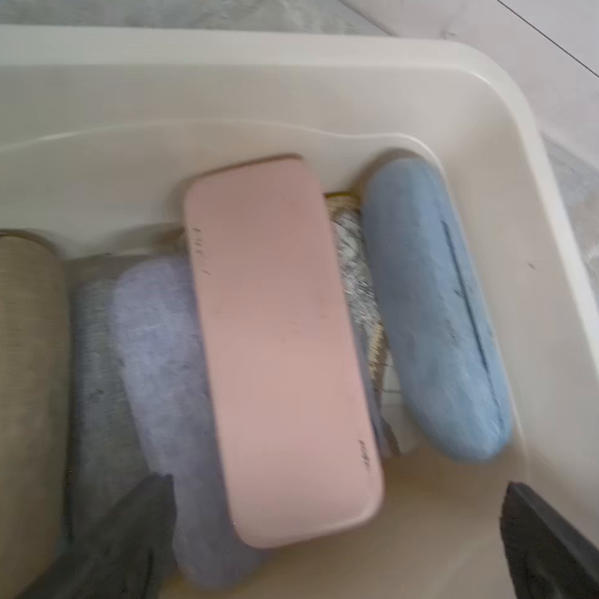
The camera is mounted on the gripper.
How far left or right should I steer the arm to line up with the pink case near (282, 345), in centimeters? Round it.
3cm to the left
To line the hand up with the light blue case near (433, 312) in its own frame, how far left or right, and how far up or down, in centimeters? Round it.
5cm to the right, then 3cm down
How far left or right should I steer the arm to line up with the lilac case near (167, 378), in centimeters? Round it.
9cm to the left
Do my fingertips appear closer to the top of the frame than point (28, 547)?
yes
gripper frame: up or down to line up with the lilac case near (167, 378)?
down
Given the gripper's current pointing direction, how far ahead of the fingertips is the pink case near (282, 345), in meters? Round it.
0.09m
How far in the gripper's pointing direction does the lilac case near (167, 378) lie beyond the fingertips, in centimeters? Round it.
10cm
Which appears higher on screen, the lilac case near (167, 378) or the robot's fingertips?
the lilac case near (167, 378)
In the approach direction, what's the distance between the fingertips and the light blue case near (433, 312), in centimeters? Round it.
11cm
